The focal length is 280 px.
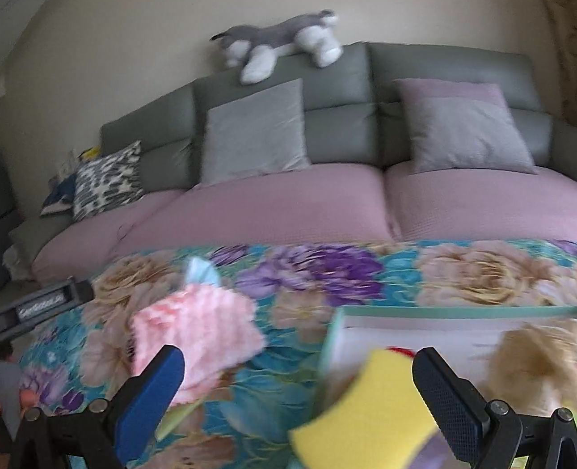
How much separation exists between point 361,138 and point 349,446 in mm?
956

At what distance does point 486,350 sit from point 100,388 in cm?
43.6

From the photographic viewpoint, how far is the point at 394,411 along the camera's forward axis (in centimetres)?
13.1

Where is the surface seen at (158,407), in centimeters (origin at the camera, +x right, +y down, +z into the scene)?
(-4.6, 5.9, 7.4)

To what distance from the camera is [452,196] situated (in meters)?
0.524

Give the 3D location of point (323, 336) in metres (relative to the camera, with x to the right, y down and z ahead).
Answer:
(0.036, 0.106, 0.271)

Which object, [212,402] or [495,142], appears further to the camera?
[495,142]

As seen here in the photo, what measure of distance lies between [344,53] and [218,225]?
2.850ft

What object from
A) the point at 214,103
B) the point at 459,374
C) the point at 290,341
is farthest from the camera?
the point at 214,103

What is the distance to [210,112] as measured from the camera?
40.94 inches

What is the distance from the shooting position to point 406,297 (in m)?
0.294

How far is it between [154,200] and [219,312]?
92.7cm

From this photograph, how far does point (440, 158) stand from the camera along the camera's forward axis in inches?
26.22

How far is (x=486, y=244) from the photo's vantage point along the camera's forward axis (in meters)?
0.350

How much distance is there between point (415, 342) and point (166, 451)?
26.2 cm

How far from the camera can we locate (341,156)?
3.087ft

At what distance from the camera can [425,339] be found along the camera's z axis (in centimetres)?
23.0

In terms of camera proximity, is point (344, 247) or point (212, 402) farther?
point (344, 247)

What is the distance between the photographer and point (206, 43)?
3.858 feet

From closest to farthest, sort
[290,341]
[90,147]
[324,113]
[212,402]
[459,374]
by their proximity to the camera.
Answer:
[459,374]
[212,402]
[290,341]
[324,113]
[90,147]

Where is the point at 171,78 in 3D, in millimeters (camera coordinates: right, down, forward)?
(-662, -911, 1292)

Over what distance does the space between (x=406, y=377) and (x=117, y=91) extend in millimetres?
2016

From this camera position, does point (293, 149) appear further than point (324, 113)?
No
